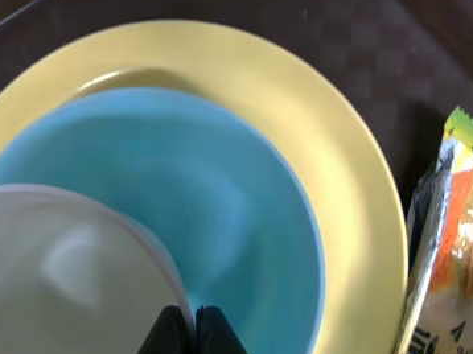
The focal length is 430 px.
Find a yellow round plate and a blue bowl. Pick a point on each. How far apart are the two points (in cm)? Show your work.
Yellow round plate: pixel (196, 57), depth ≈ 18.4 cm
Blue bowl: pixel (143, 148), depth ≈ 15.8 cm
Difference in the image plane ≈ 4.6 cm
Depth difference = 18.4 − 15.8 = 2.6 cm
Straight-line distance = √(difference in the image plane² + depth difference²) = √(4.6² + 2.6²) = 5.3 cm
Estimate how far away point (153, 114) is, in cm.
14.8
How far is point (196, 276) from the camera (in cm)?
16.2
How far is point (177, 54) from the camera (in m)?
0.18
